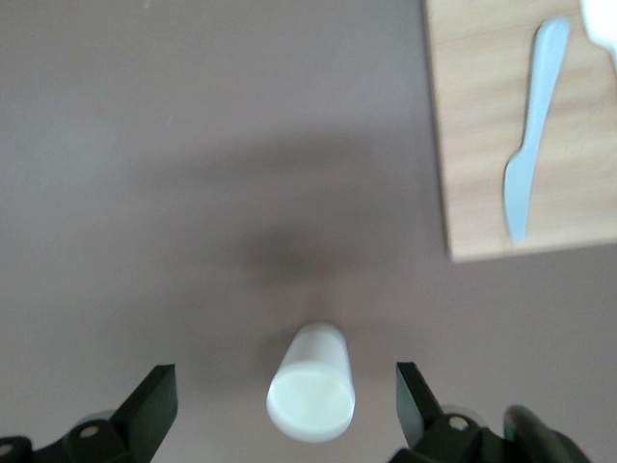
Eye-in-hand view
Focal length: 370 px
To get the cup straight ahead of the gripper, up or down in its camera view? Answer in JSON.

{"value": "down"}

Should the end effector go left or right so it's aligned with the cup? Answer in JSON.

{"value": "right"}

